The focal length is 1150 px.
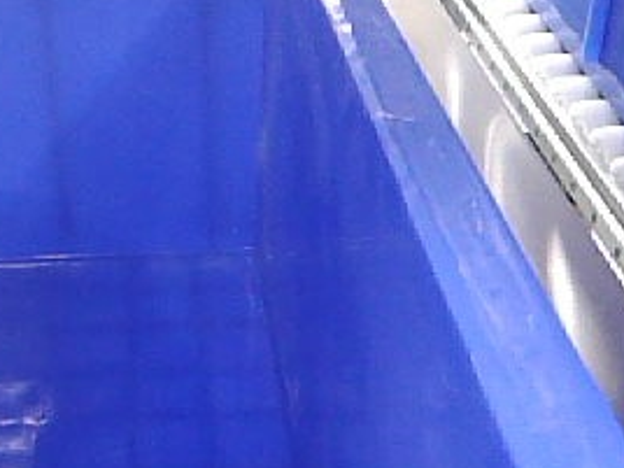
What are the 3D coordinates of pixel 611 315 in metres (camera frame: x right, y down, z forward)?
(0.125, 0.035, 0.496)

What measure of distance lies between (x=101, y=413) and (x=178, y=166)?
0.134 m

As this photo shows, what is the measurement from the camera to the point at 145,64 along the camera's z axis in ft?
1.649

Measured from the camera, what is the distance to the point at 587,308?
1.640ft

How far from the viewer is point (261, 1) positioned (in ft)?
1.627

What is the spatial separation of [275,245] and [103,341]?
3.38 inches

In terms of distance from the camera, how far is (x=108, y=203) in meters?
0.532

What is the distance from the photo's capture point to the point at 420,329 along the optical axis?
23.4cm

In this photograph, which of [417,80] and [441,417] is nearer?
[441,417]

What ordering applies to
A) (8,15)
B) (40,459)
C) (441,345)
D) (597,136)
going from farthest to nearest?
(597,136) → (8,15) → (40,459) → (441,345)

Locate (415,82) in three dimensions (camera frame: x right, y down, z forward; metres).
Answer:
(0.026, -0.039, 0.304)

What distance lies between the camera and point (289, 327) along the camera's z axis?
1.405 feet

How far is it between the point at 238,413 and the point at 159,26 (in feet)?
0.558

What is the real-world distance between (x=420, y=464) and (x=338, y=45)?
140mm

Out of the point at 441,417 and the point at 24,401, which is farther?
the point at 24,401

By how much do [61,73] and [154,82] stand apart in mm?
40

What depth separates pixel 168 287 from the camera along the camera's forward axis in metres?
0.523

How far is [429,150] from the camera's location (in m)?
0.269

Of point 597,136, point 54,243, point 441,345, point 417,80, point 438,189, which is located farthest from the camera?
point 597,136

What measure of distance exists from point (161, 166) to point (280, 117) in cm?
9.2

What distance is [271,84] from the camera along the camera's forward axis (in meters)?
0.479

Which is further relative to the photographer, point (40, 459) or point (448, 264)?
point (40, 459)

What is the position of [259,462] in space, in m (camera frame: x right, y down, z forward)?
(-0.019, 0.084, 0.421)
